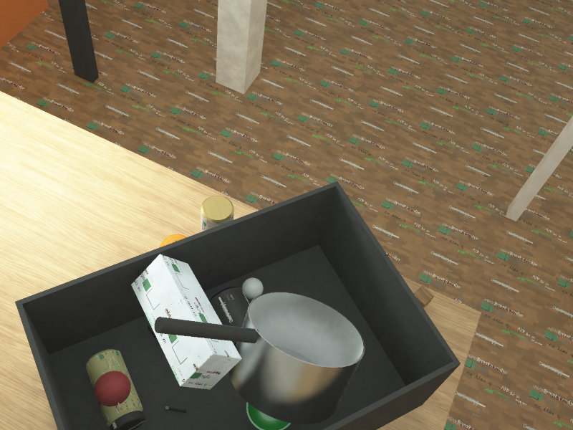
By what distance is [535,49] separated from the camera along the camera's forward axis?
10.602 feet

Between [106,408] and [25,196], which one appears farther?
[25,196]

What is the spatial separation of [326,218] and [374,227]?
4.094ft

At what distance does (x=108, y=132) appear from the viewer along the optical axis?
8.646 ft

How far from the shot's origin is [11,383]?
45.66 inches

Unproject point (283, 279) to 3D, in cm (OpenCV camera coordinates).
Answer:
(-0.7, 13.5, 133.5)

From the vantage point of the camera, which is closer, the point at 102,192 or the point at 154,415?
the point at 154,415

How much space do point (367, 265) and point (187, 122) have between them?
1.680m

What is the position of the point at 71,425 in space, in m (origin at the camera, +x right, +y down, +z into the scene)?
(-0.361, 0.352, 1.074)

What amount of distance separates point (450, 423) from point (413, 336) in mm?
1138

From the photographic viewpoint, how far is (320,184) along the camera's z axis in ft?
8.560

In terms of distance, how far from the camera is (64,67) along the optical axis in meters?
2.810

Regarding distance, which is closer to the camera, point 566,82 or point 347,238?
point 347,238

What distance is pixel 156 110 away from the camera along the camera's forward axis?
8.964 ft

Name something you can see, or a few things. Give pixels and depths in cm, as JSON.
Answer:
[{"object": "box", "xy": [186, 302], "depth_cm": 101.3}, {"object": "ball", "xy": [252, 288], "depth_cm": 127.1}]

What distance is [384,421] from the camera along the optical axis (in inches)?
45.16

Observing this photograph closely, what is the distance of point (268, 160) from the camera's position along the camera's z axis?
104.23 inches

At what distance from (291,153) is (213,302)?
152.7 cm
